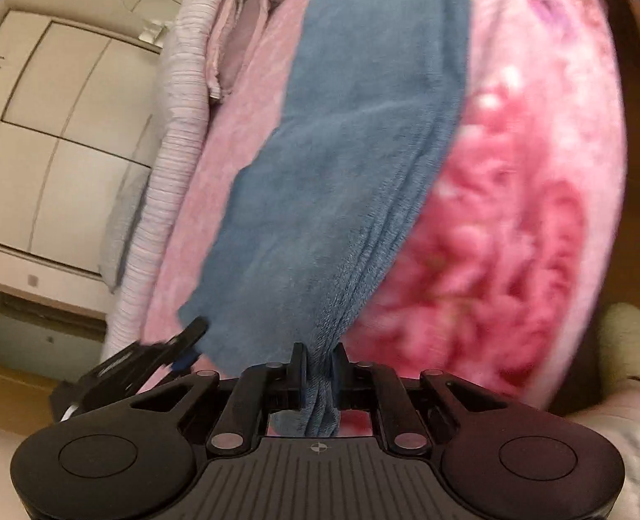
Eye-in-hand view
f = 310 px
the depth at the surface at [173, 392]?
0.073 m.
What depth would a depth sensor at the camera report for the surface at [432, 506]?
Its depth is about 0.036 m.
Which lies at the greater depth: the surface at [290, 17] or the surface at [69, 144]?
My answer is the surface at [69, 144].
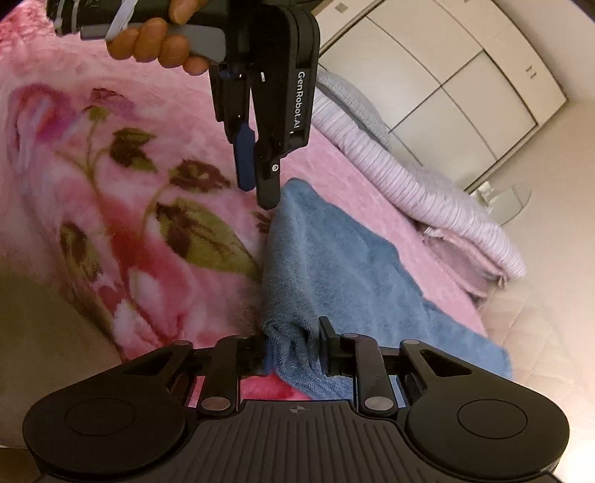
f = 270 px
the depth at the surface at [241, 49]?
0.121 m.
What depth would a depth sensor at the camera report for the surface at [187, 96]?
Its depth is about 0.280 m.
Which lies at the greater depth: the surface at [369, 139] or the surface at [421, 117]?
My answer is the surface at [421, 117].
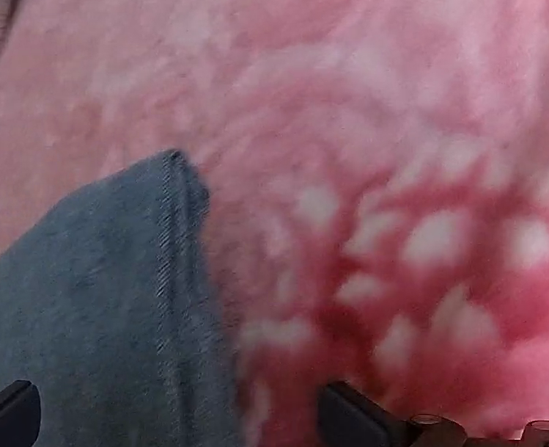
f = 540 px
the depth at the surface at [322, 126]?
0.190 m.
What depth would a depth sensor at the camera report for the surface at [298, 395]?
Its depth is about 0.162 m.
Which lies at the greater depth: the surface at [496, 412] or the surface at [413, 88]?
My answer is the surface at [413, 88].
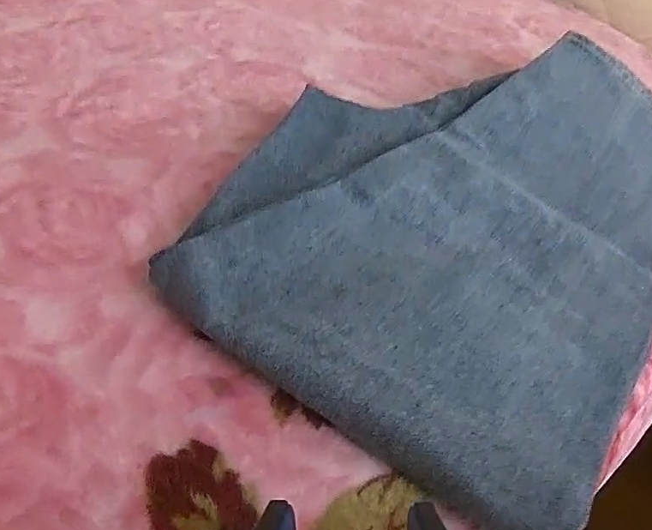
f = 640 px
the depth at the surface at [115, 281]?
0.299 m.
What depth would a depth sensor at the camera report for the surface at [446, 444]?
Its depth is about 0.249 m.
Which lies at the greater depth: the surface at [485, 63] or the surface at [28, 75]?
My answer is the surface at [485, 63].
